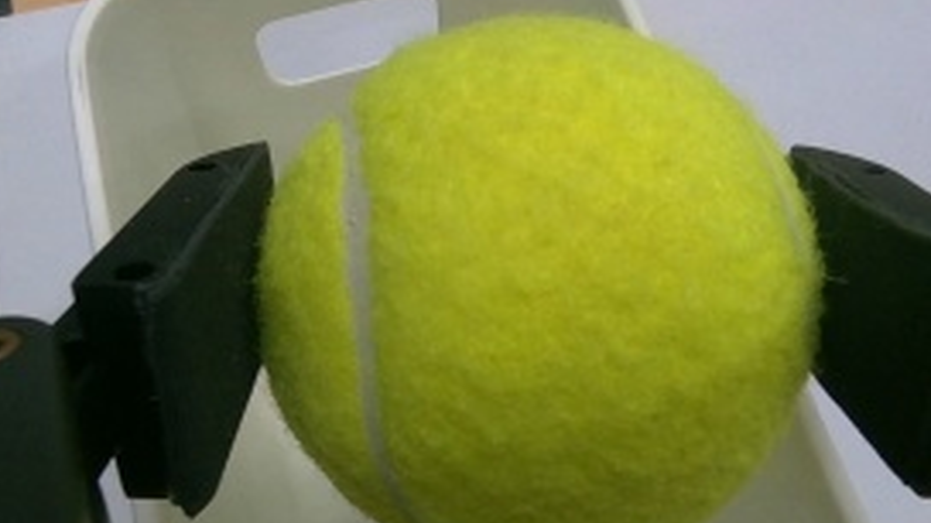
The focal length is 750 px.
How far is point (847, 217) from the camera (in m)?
0.093
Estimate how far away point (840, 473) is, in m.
0.100
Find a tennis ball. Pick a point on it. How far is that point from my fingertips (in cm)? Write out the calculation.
Where the fingertips would meet: at (511, 227), depth ≈ 10.8 cm
Tennis ball: at (542, 268), depth ≈ 7.7 cm
Forward = object depth - fingertip depth = 7.7 - 10.8 = -3.1 cm
Right of the fingertips ≈ 0.2 cm
Down from the fingertips ≈ 0.5 cm
Total distance = √(forward² + right² + down²) = √((-3.1)² + 0.2² + 0.5²) = 3.1 cm
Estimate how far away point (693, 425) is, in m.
0.081
